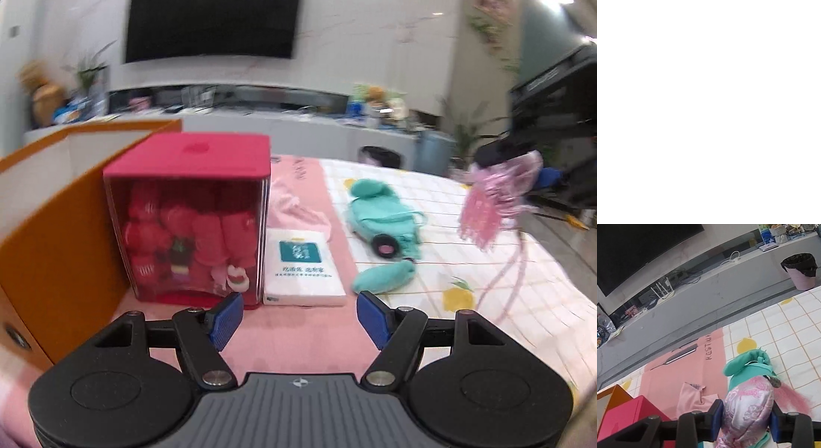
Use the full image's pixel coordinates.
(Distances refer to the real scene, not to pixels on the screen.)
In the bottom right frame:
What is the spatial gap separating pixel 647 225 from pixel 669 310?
0.840m

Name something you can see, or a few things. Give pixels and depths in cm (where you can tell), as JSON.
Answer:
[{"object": "pink mat", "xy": [685, 370], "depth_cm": 51.2}, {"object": "pink cloth", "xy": [696, 399], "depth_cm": 38.3}, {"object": "pink silk sachet", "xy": [748, 412], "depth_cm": 11.6}, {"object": "pink tassel", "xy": [794, 399]}]

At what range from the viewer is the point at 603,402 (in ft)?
1.470

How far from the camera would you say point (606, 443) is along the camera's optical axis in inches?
2.52

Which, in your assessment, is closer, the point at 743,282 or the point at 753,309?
the point at 753,309

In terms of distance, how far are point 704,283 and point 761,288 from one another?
0.491 m

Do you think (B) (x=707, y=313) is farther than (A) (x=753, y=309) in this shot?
Yes

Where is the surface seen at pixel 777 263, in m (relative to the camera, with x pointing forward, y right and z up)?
(1.516, 0.551, 0.624)

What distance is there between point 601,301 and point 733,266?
4.963ft

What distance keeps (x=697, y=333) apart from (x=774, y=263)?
0.866 m

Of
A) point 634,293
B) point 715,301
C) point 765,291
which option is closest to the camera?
point 765,291

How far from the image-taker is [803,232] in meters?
1.447

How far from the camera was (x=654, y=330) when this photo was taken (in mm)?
1921

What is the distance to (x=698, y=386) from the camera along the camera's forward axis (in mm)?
424

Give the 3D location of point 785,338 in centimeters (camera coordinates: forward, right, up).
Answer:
(40.8, 16.6, -0.5)

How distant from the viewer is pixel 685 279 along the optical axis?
1.882m

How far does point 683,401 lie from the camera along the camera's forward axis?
0.390m

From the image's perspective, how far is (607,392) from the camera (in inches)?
16.72
